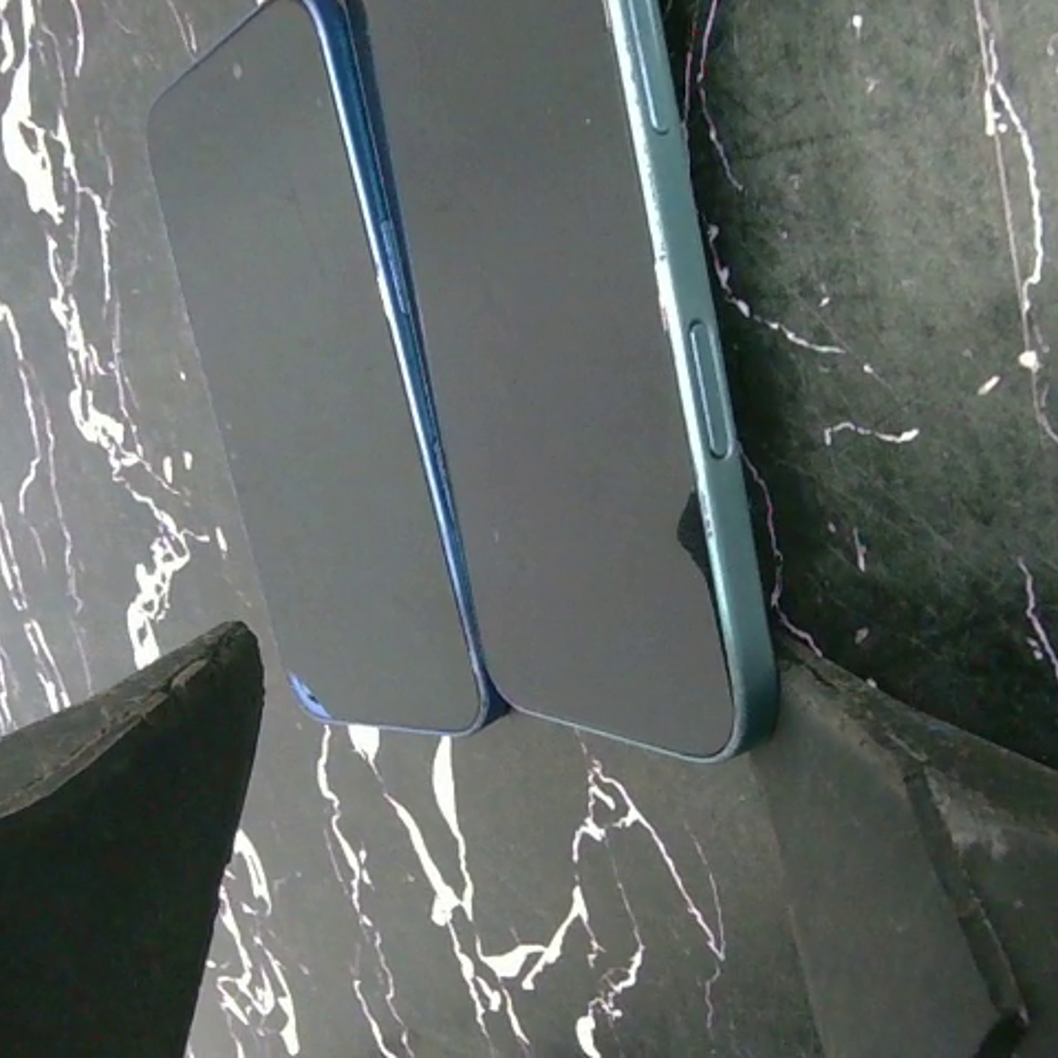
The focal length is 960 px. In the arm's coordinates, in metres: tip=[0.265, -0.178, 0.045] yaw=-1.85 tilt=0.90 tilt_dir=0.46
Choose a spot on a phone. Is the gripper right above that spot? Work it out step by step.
Phone: at (527, 89)
Where the gripper would land: (565, 622)
Error right in the image ≈ -0.005 m
Error up in the image ≈ 0.084 m
Image right, in the arm's axes = (cos(yaw), sin(yaw)) = (cos(-1.85), sin(-1.85)) = (-0.276, -0.961)
Image up, in the arm's axes = (-sin(yaw), cos(yaw)) = (0.961, -0.276)
Move = error right × image right + error up × image up = -0.005 × (-0.276, -0.961) + 0.084 × (0.961, -0.276) = (0.082, -0.018) m
Target = tip + move = (0.265, -0.178) + (0.082, -0.018) = (0.347, -0.196) m
Length of the move = √(0.082² + (-0.018)²) = 0.084 m
Lined up (within 0.02 m)? 0.084 ≥ 0.02, so no
